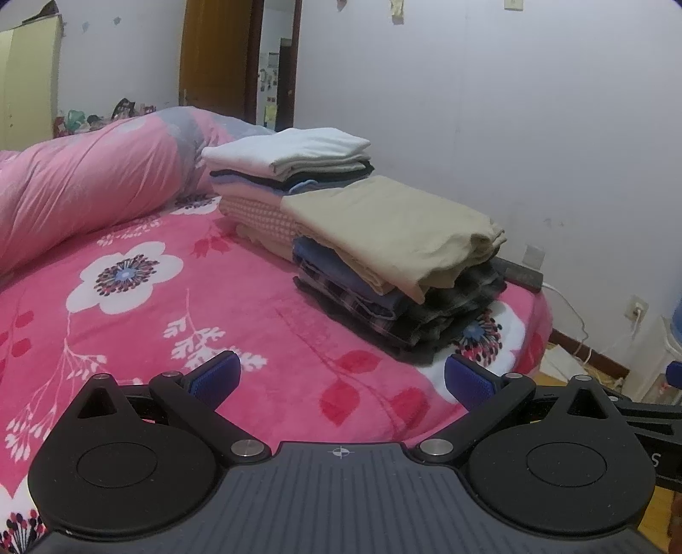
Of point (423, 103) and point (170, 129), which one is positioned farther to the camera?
point (423, 103)

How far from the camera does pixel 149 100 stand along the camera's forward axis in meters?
1.877

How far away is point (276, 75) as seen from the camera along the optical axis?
2.517 meters

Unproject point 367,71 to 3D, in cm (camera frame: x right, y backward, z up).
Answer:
(13.7, -148.3, 115.6)

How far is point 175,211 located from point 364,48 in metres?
1.404

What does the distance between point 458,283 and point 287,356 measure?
24.8 centimetres

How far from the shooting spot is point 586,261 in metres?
1.011

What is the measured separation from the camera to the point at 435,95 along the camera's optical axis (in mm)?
1267

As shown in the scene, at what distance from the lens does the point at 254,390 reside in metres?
0.311

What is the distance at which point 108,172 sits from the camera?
573mm

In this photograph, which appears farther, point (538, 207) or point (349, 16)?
point (349, 16)

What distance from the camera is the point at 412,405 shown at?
30.6 centimetres

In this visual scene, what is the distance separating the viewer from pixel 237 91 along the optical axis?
91.61 inches

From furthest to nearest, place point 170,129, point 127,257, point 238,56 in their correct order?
point 238,56
point 170,129
point 127,257

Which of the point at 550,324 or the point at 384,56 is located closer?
the point at 550,324

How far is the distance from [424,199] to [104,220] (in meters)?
0.739

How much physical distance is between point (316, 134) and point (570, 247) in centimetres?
109.4

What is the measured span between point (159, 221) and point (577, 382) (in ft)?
2.871

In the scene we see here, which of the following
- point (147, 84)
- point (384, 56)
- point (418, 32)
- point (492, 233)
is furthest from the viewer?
point (147, 84)

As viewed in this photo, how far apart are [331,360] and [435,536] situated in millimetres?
335

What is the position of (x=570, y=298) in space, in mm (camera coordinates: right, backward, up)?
(965, -1101, -70)

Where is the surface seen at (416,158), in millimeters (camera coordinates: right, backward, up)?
(366, -1472, 609)

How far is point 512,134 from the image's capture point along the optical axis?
1086 millimetres
